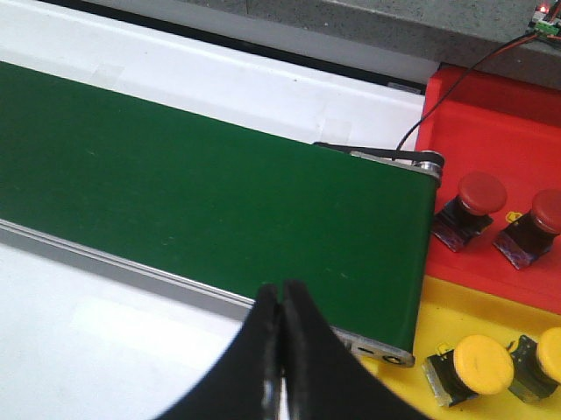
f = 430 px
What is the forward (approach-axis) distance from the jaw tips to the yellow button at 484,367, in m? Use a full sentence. In the pointing direction, the distance still to close between the jaws and the yellow button at 484,367 is 0.127 m.
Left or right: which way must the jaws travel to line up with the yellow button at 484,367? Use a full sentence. To center on the yellow button at 484,367, the arm must translate right.
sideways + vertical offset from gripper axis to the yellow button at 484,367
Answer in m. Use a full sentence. To line the gripper up with the yellow button at 484,367 in its own frame, it should move 0.129 m to the right and 0.128 m down.
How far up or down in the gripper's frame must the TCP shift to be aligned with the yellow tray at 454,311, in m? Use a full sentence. For the arm to point straight at the yellow tray at 454,311, its up/down shift in the tool frame is 0.148 m down.
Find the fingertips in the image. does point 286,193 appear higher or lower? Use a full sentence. In the image, point 286,193 appears higher than the fingertips.
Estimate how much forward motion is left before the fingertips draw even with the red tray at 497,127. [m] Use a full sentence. The approach-axis offset between the TCP and the red tray at 497,127 is 0.380 m.
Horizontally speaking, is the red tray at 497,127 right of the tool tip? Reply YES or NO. YES
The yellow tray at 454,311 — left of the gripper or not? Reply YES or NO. NO
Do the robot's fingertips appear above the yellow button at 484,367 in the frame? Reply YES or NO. YES.
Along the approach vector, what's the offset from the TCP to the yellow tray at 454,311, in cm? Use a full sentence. Along where the gripper points, the separation between its tips and the yellow tray at 454,311 is 21.8 cm.
